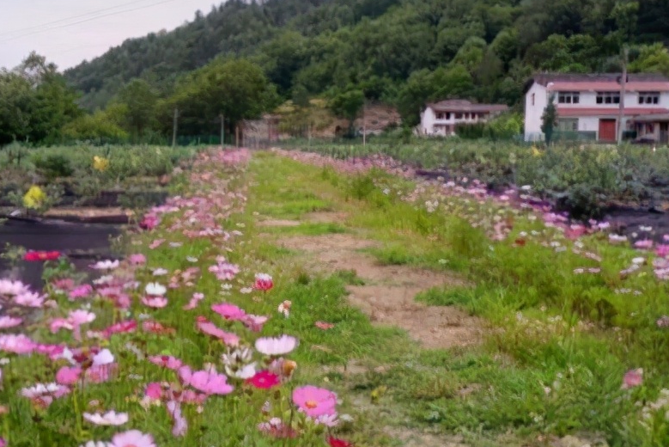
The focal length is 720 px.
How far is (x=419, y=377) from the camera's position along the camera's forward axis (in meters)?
2.86

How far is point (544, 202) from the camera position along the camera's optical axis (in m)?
8.36

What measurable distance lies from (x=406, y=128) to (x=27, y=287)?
172 feet

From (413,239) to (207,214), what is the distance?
6.81ft

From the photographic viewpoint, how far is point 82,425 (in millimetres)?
1439

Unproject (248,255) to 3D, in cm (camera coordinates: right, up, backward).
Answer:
(-53, -20, -446)

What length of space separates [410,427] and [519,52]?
7379 centimetres

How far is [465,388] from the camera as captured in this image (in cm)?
279

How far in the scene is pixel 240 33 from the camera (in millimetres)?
78673

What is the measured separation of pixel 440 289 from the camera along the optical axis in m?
4.36

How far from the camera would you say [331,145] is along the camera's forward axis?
3729 cm

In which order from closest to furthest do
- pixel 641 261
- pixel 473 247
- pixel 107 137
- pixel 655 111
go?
pixel 641 261 < pixel 473 247 < pixel 107 137 < pixel 655 111

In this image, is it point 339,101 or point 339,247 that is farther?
point 339,101

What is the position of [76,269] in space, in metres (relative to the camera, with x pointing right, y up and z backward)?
(-1.47, -0.26, -4.02)

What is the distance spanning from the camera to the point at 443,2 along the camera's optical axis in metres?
80.3

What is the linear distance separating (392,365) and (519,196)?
20.0 feet

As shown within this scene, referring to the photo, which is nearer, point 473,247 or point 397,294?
point 397,294

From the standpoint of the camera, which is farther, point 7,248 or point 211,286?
point 7,248

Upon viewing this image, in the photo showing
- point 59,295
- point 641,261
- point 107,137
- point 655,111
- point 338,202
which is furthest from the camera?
point 655,111

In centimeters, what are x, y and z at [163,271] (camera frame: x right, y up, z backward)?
(-55, -15, -230)

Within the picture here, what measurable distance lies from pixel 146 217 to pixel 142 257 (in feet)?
9.03

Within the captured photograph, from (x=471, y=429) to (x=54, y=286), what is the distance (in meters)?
1.43

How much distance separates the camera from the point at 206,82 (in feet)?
181
